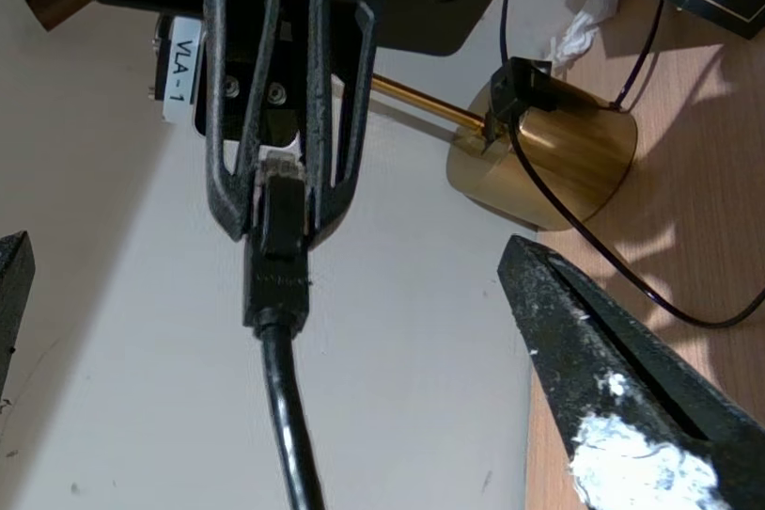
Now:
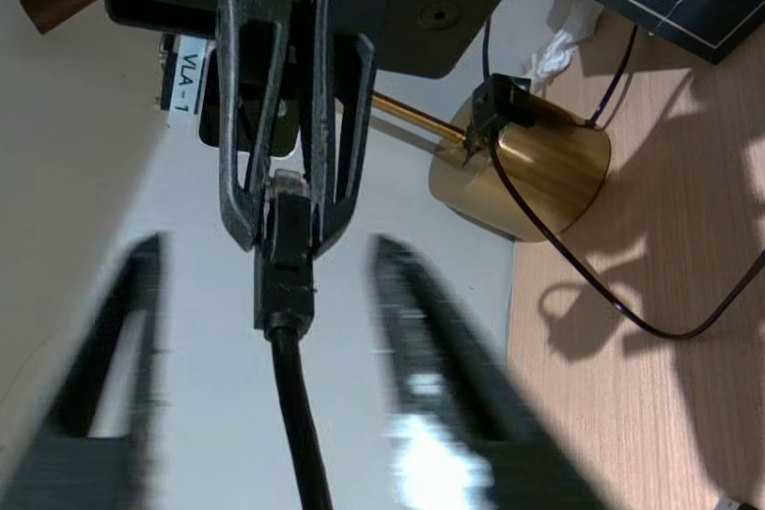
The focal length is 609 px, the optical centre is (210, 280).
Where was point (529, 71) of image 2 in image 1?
[549, 54]
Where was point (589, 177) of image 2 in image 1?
[615, 162]
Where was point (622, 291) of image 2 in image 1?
[653, 280]
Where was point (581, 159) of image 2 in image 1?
[605, 143]
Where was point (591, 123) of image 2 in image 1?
[616, 106]
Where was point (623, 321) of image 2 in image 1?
[656, 311]
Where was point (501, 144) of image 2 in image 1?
[522, 130]
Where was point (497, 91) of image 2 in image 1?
[517, 75]
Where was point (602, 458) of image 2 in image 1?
hidden
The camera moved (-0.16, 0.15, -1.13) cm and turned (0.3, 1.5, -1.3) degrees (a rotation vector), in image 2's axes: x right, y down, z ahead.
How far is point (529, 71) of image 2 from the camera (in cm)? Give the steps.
In image 1: (549, 54)
Lens distortion: small
Without the rotation = (549, 54) rotated by (-0.3, -1.5, 1.3) degrees = (533, 68)
Parallax in x = 533 − 529 = 4 px, too small to triangulate
Depth by eye ≈ 75.1 cm
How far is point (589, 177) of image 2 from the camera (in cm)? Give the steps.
In image 1: (615, 162)
Lens distortion: too large to triangulate
Depth by eye ≈ 53.6 cm
